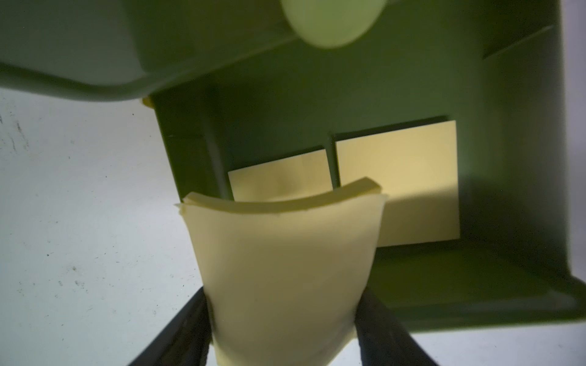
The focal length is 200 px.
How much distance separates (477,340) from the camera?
161mm

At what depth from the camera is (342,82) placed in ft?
0.476

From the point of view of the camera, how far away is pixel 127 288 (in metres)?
0.206

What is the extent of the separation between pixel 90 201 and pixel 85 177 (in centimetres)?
2.2

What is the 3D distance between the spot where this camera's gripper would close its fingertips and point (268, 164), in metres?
0.094

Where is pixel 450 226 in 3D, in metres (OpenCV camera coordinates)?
(0.118, 0.031, 0.151)

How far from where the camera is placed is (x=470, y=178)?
14.3cm

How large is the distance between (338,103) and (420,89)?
5.4 cm

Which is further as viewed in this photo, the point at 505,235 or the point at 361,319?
the point at 505,235

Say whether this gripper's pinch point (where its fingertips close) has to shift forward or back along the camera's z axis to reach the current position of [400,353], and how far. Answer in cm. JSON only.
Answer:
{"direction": "back", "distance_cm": 3.6}

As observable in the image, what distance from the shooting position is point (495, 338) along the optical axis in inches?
6.23

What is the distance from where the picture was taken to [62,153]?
0.195 meters

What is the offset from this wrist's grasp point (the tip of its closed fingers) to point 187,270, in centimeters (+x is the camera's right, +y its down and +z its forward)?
(-9.6, 2.8, 9.7)

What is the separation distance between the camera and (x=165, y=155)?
17.9 cm

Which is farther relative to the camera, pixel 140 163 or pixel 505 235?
pixel 140 163

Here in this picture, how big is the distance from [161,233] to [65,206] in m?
0.108

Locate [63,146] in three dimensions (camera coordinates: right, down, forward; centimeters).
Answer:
(-21.4, -3.0, 19.4)

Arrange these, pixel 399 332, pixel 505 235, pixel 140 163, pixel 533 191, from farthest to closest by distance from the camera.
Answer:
pixel 140 163 → pixel 505 235 → pixel 533 191 → pixel 399 332

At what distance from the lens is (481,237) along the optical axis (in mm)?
147

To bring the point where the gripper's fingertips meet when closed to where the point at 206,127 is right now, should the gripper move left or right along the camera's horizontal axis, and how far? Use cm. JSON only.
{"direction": "left", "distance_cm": 6.4}

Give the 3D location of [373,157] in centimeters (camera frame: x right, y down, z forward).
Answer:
(6.1, -1.6, 15.1)

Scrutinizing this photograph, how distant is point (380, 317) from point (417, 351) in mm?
14

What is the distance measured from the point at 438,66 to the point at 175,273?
263mm

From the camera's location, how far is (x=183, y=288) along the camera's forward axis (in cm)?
19.5

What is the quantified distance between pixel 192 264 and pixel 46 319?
201mm

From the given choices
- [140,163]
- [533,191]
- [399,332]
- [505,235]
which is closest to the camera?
[399,332]

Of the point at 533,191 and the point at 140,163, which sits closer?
the point at 533,191
